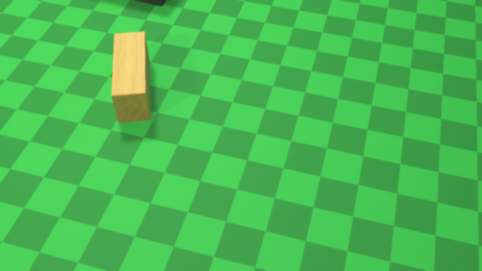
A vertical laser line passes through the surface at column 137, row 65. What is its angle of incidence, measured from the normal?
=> about 0 degrees
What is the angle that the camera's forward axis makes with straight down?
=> about 41 degrees
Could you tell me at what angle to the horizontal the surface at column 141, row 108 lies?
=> about 90 degrees
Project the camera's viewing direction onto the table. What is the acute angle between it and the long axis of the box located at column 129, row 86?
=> about 7 degrees
